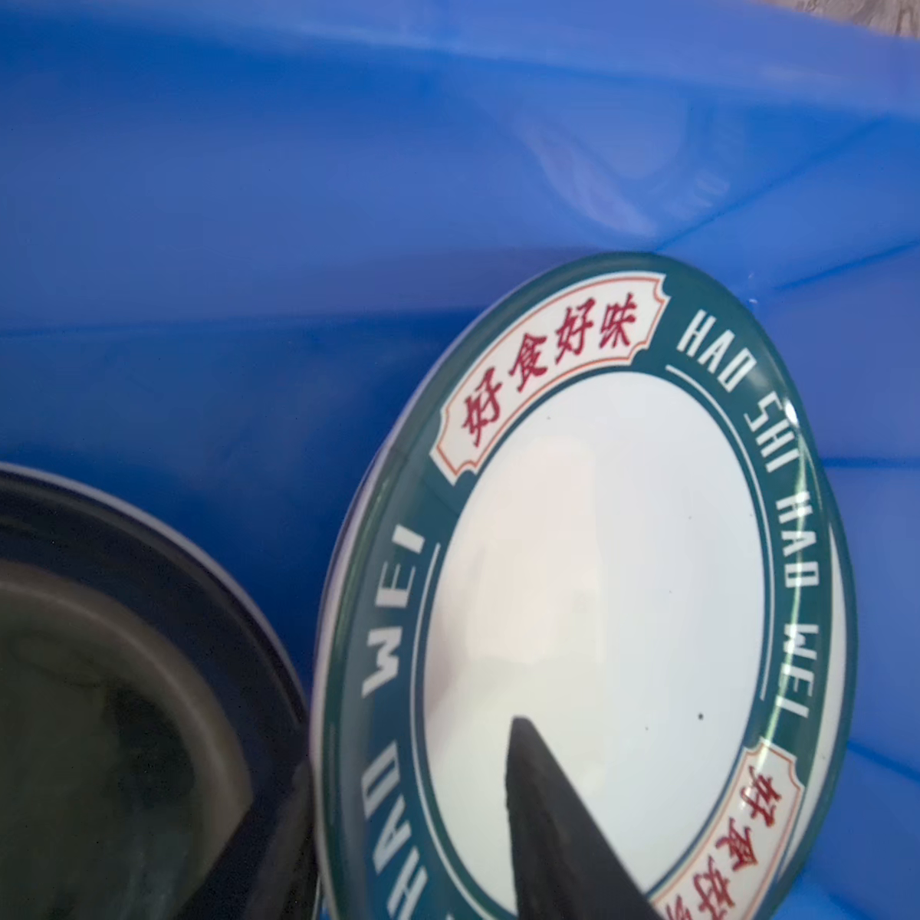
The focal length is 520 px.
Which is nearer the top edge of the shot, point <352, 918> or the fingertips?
the fingertips
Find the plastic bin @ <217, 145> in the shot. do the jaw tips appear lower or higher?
lower
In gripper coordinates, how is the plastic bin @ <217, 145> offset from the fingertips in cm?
left: 2.4 cm, then up: 9.1 cm, then forward: 1.1 cm
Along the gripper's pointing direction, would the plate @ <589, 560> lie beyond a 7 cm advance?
no
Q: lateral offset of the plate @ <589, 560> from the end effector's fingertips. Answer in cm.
right: 4.5 cm
